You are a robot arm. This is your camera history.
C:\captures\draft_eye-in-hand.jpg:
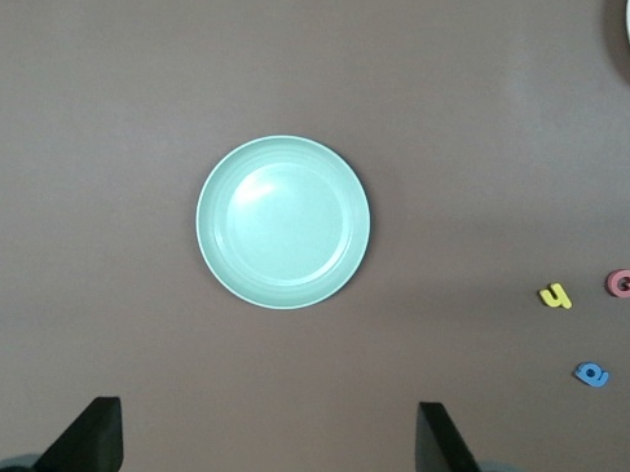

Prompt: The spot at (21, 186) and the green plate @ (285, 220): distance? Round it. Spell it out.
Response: Thirty-three centimetres.

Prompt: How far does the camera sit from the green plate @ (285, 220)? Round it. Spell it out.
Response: Fifty-nine centimetres.

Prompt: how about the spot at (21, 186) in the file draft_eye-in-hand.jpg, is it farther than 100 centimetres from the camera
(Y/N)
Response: N.

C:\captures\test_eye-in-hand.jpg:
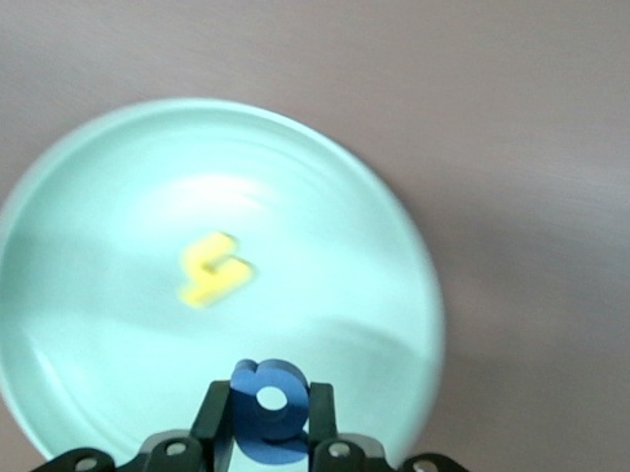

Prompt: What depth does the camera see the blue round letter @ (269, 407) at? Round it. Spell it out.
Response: Fifteen centimetres.

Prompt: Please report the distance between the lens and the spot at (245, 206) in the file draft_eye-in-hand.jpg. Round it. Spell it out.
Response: Fifty-nine centimetres.

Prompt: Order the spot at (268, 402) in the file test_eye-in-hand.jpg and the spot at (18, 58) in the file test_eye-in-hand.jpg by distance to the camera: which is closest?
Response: The spot at (268, 402) in the file test_eye-in-hand.jpg.

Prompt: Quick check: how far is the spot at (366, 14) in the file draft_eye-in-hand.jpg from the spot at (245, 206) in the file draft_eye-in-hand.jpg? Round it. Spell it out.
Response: Twenty-six centimetres.

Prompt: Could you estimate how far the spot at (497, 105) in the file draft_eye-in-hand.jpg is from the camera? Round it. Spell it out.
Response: Fifty-eight centimetres.

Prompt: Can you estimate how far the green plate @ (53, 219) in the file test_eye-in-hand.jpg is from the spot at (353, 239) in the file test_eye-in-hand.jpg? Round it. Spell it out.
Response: Thirteen centimetres.

